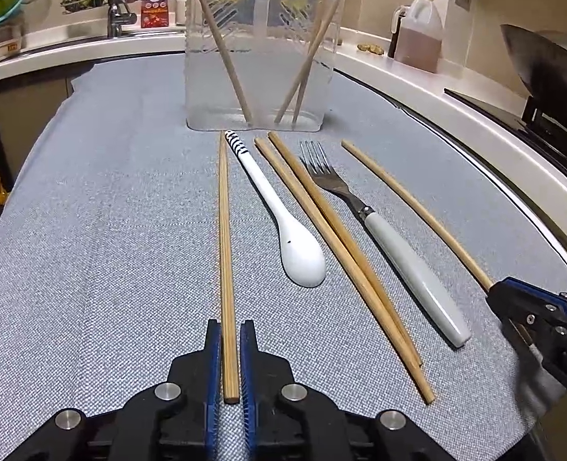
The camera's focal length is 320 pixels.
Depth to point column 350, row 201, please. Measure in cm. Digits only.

22.2

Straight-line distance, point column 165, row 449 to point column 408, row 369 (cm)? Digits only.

11.1

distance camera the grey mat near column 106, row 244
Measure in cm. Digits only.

15.6

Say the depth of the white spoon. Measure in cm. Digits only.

18.2

